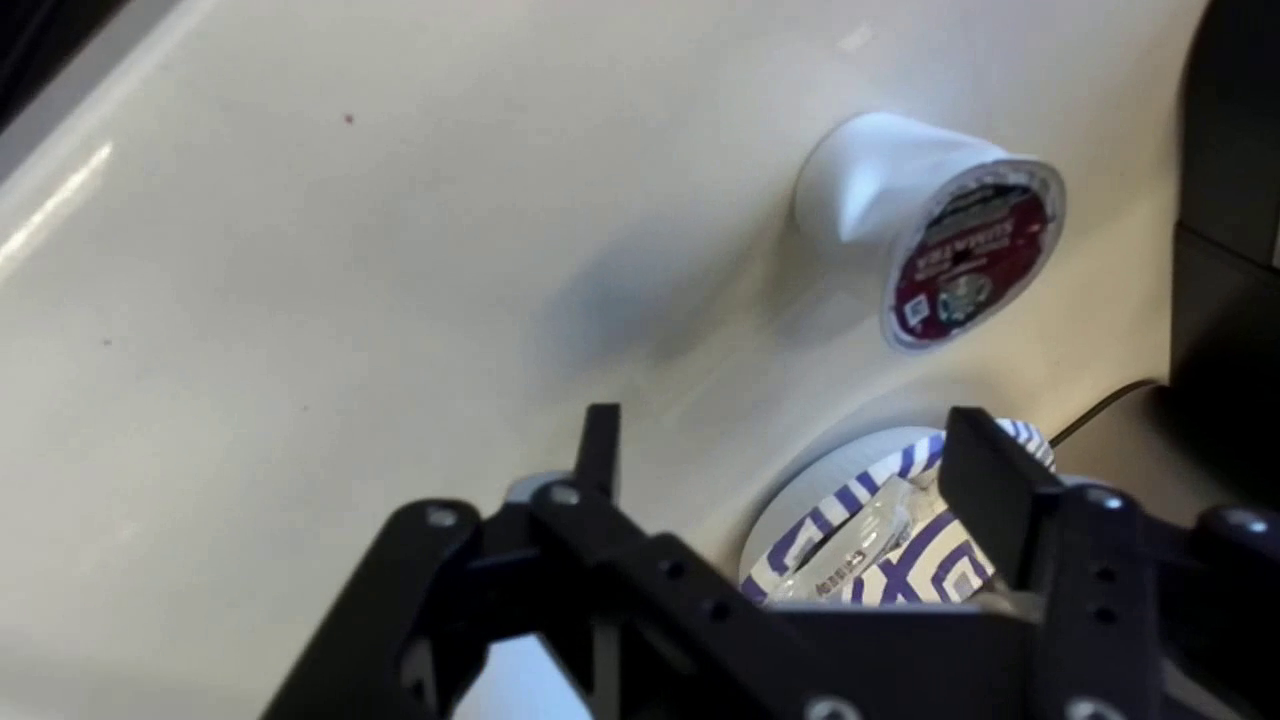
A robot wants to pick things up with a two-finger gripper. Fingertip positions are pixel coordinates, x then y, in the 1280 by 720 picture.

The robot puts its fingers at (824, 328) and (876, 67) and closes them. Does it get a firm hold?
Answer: Yes

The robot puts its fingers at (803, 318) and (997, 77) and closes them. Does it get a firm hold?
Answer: Yes

